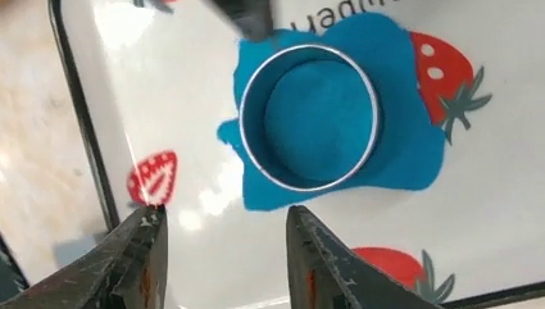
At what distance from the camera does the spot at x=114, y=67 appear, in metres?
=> Somewhere near 0.342 metres.
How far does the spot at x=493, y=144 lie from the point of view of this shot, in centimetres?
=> That's 27.9 centimetres.
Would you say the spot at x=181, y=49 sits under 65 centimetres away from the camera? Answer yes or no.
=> yes
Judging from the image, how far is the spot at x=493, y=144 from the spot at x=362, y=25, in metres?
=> Roughly 0.089 metres in a straight line.
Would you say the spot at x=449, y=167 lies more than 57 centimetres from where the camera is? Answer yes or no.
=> no
